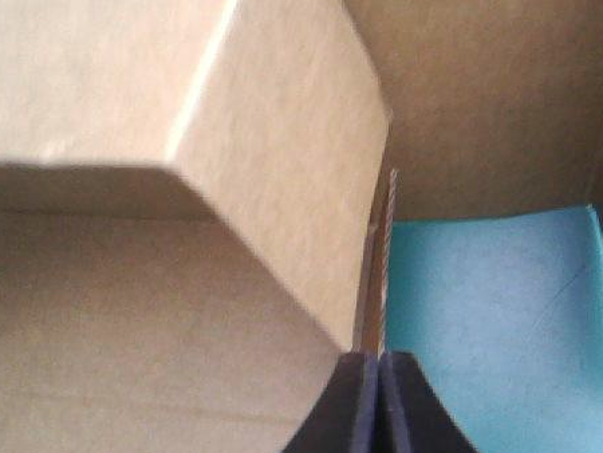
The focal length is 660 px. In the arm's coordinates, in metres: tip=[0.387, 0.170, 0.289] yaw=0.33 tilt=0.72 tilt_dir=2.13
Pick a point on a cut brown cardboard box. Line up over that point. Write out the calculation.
Cut brown cardboard box: pixel (578, 63)
Spot straight below the gripper: (450, 437)
Error right in the picture ≈ 0.055 m
Error up in the picture ≈ 0.125 m
Picture right, in the arm's axes = (cos(yaw), sin(yaw)) = (cos(0.33), sin(0.33)) = (0.946, 0.324)
Picture up, in the arm's axes = (-sin(yaw), cos(yaw)) = (-0.324, 0.946)
Move = error right × picture right + error up × picture up = 0.055 × (0.946, 0.324) + 0.125 × (-0.324, 0.946) = (0.012, 0.136) m
Target = tip + move = (0.387, 0.170) + (0.012, 0.136) = (0.399, 0.306) m
Length of the move = √(0.012² + 0.136²) = 0.137 m
Lined up before the move (within 0.02 m)? 0.137 ≥ 0.02, so no
